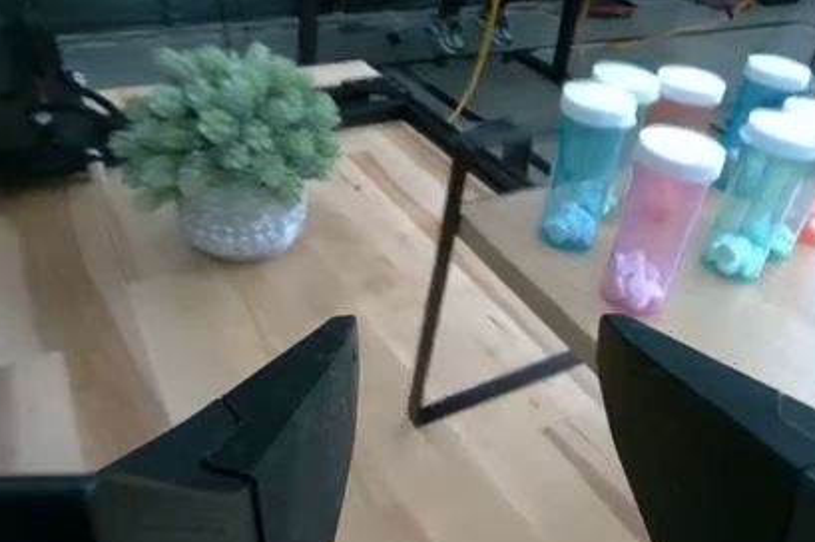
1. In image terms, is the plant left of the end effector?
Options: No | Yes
Yes
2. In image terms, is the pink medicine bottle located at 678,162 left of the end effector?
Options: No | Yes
No
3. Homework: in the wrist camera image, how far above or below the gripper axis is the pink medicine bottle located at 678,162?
up by 0.6 cm
